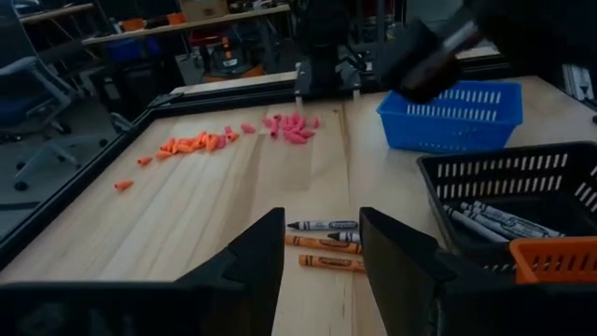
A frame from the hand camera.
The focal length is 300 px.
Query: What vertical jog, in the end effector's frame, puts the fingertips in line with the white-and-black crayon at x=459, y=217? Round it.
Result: down: 3in
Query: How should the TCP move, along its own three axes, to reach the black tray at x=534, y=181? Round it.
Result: right: 8in / down: 2in / forward: 7in
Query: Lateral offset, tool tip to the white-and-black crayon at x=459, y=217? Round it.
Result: right: 5in
